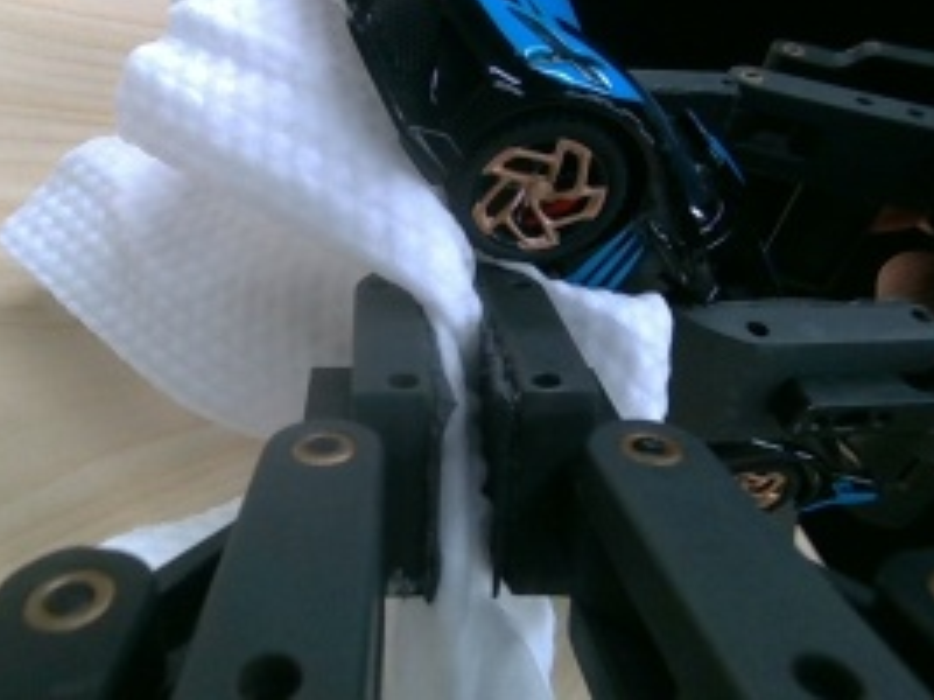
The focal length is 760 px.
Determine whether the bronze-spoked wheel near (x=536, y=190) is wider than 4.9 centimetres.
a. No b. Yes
a.
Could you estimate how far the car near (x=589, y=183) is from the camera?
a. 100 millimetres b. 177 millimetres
a.
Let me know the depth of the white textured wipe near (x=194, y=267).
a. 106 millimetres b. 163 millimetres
a.
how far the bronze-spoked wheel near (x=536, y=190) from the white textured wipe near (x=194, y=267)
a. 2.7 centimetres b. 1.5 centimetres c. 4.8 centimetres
c.
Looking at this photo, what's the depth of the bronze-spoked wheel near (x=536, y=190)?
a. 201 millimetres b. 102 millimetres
b.
